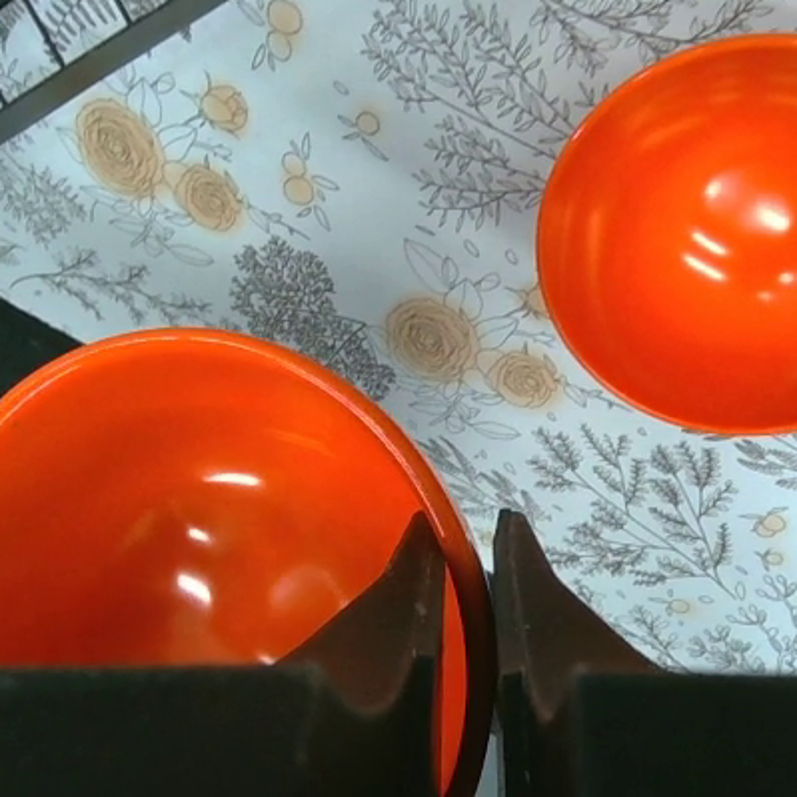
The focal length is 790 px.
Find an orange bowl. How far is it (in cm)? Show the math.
Location: (758, 248)
Endpoints: (761, 34), (761, 432)
Apparent span = 432 - 34 = 398 px
True span ≈ 11.1 cm
Depth = focal length * true span / apparent span = 790 * 11.1 / 398 = 22.0 cm
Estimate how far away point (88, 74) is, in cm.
23.0
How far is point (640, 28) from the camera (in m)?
0.23
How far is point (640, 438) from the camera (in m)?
0.32
